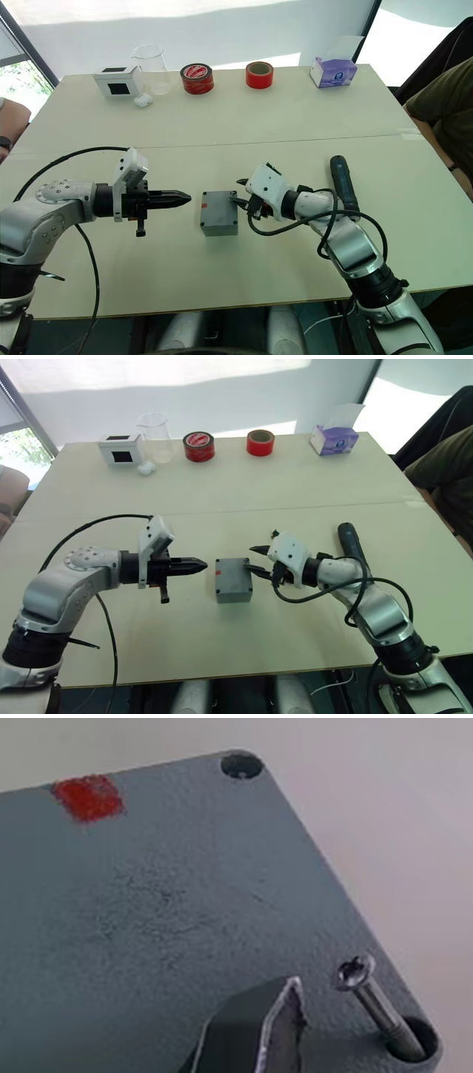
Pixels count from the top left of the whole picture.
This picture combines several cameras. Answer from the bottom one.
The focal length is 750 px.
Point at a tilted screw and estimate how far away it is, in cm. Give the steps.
Position in the image: (378, 1004)
Edge pixels: (349, 961), (404, 1061)
Apparent size = sqrt((404 - 349)^2 + (1061 - 961)^2) = 114 px
Physical size ≈ 1.7 cm
Distance from the camera = focal length * physical size / apparent size = 750 * 1.7 / 114 = 11.2 cm
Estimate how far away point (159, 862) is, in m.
0.130
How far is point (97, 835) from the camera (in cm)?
13.1
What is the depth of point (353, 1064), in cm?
11.1
